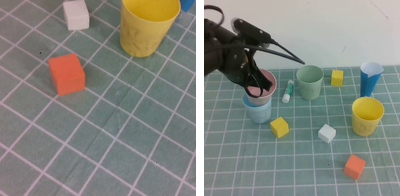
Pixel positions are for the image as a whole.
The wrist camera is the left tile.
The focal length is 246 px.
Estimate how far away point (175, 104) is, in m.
0.362
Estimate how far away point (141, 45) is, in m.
0.357
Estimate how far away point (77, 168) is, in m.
0.294
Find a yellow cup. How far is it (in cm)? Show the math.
Pixel: (147, 26)
Opposite edges: (120, 28), (169, 28)
Apparent span = 169 - 120 = 49 px
Real span ≈ 6.8 cm
Depth = focal length × real span / apparent span = 246 × 6.8 / 49 = 34.1 cm
